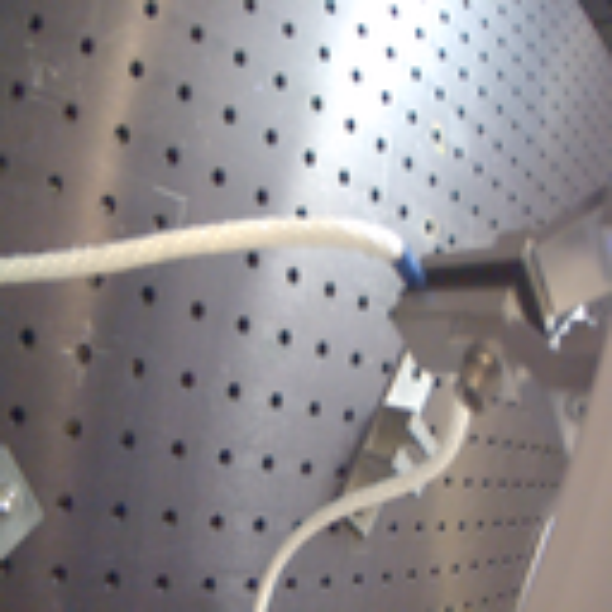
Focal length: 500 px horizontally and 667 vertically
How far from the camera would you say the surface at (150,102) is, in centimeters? 21.4cm.
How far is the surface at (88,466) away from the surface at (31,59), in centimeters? They're about 13.3cm apart.
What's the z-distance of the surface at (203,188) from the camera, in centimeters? Close to 23.1cm.
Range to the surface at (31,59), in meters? Roughly 0.181m.
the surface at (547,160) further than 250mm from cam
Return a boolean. true
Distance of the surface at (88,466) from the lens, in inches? Depth: 7.8in.
